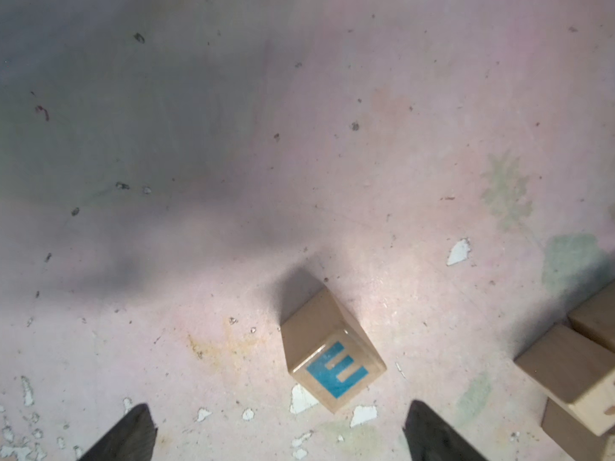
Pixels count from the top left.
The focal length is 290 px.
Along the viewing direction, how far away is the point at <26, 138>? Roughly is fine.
0.09 m.

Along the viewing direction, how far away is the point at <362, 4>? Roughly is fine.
0.10 m.

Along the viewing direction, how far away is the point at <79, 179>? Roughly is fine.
0.10 m.

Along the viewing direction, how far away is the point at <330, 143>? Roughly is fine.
0.11 m.

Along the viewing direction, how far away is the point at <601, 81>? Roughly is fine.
0.13 m.

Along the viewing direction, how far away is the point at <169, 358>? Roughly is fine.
0.12 m.

